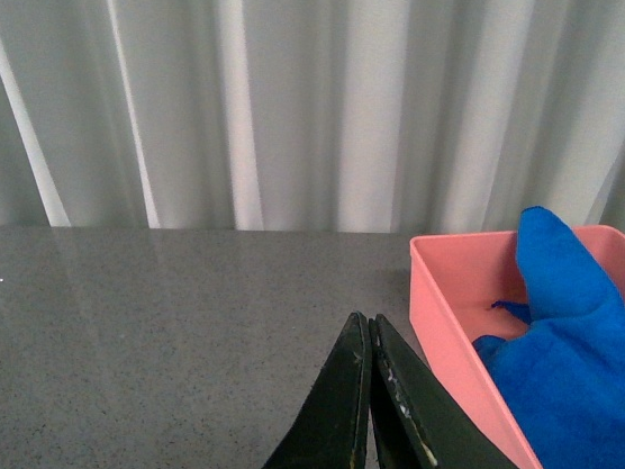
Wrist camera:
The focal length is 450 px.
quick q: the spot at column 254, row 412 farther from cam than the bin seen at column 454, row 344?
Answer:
Yes
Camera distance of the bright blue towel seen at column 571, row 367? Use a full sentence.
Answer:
The bright blue towel seen at column 571, row 367 sits 36.4 cm from the camera.
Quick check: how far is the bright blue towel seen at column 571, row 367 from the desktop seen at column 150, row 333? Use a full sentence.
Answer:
The bright blue towel seen at column 571, row 367 and the desktop seen at column 150, row 333 sit about 41.9 cm from each other.
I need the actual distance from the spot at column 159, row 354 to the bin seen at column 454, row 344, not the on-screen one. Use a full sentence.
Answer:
Going straight from the spot at column 159, row 354 to the bin seen at column 454, row 344 covers 30.3 cm.
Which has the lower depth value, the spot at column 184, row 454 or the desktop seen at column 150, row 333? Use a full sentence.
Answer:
When the spot at column 184, row 454 and the desktop seen at column 150, row 333 are compared by distance to the camera, the closer is the spot at column 184, row 454.
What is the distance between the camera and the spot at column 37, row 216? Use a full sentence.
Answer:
The spot at column 37, row 216 appears at a camera distance of 72.7 cm.
